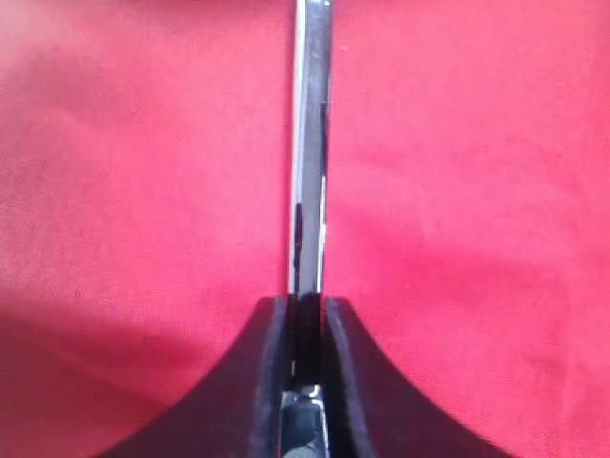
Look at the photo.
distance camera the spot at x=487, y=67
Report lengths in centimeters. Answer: 13.7 centimeters
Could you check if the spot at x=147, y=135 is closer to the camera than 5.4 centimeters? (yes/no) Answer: No
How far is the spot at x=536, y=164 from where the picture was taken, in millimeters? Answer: 136 millimeters
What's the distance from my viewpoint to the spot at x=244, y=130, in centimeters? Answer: 13.3 centimeters
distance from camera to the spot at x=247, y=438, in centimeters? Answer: 6.1 centimeters
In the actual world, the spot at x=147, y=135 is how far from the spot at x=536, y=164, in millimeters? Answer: 111 millimeters
